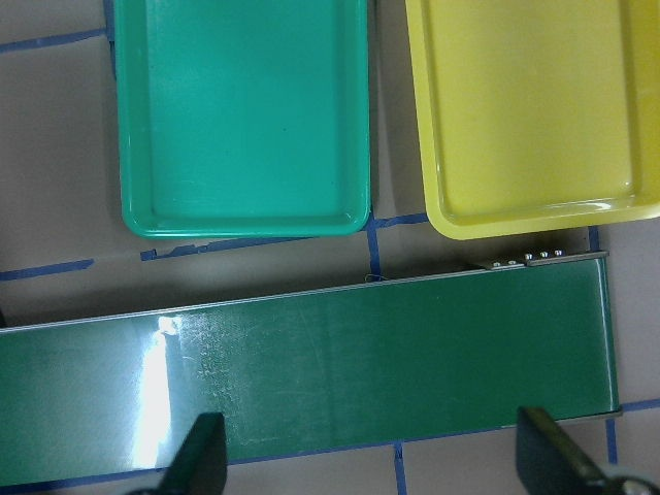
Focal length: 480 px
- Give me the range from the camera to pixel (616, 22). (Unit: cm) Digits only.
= 49.7
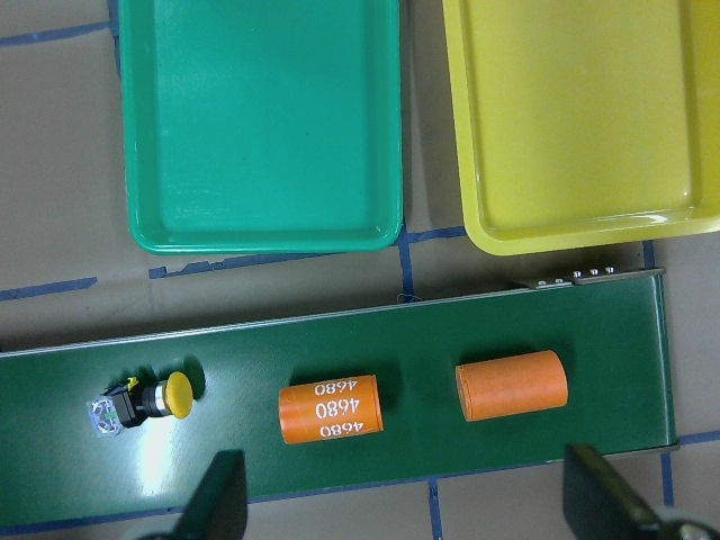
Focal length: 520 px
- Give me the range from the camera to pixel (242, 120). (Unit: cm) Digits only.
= 49.9
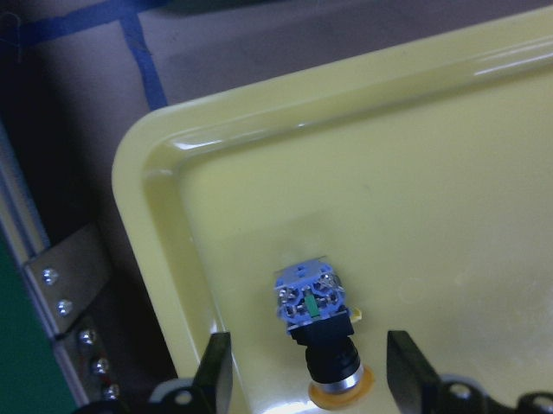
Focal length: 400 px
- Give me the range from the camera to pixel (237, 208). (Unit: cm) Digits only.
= 22.2
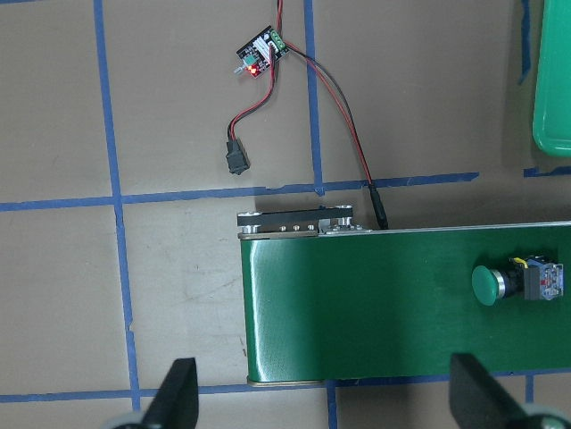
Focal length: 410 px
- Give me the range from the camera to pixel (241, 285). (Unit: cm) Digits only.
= 49.3
